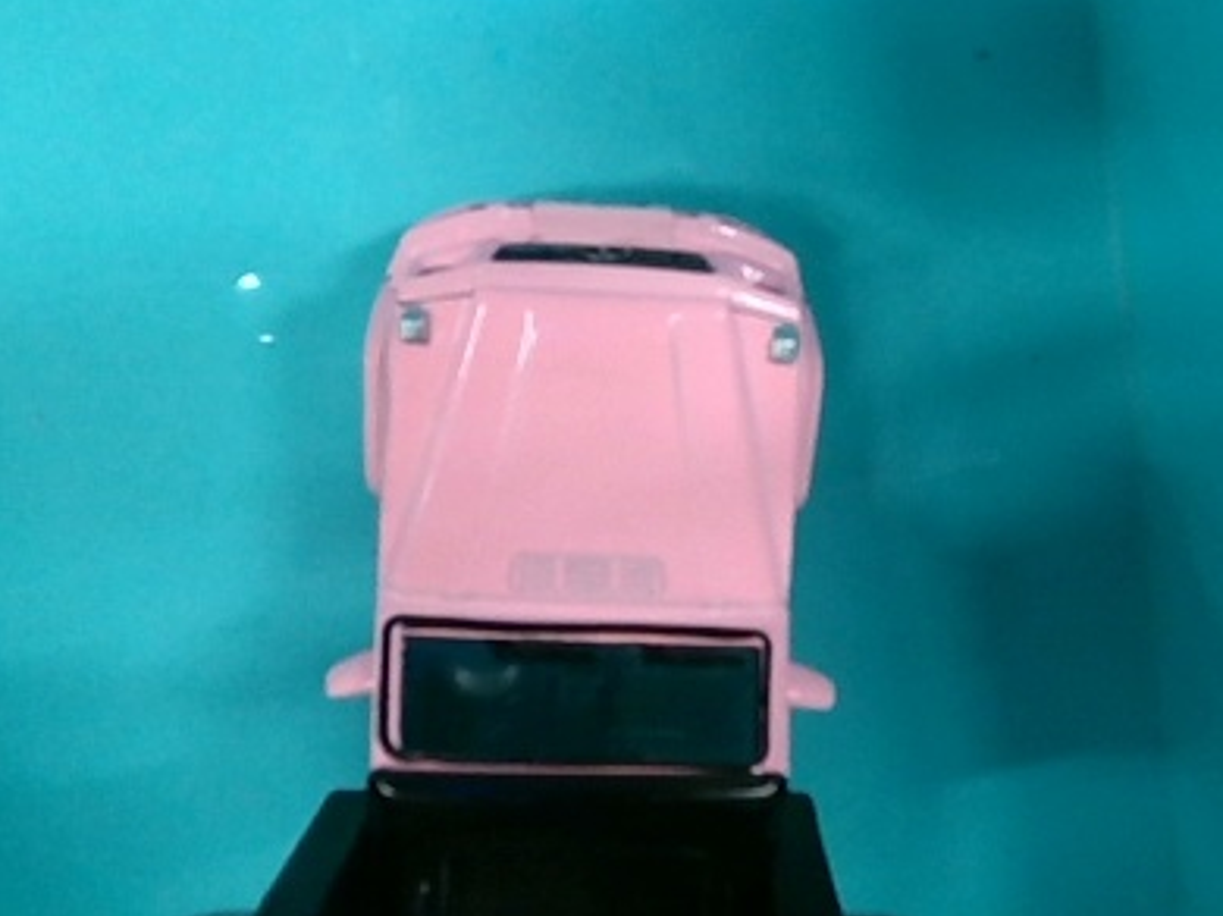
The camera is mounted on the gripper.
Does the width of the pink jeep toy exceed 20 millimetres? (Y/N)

Y

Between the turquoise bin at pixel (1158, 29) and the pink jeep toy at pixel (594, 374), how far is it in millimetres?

About 75 millimetres.

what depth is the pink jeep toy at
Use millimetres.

It's about 133 millimetres away.

